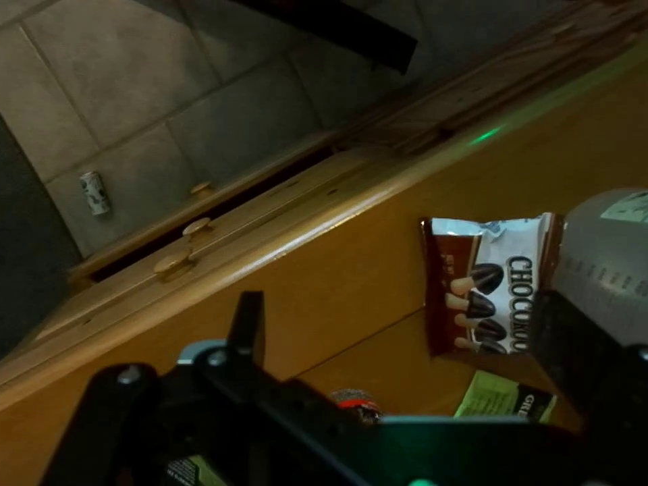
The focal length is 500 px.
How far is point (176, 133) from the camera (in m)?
1.149
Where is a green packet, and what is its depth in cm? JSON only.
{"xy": [496, 395], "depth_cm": 36.2}
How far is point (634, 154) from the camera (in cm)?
32.9
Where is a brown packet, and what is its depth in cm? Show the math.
Location: (490, 258)
Edge pixels: (490, 222), (496, 353)
Size in pixels = sqrt((496 - 490)^2 + (353 - 222)^2) = 131 px
True size: about 8.6 cm
Distance = focal length * true size / size in pixels = 500 * 8.6 / 131 = 32.8 cm
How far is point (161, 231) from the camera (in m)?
0.843
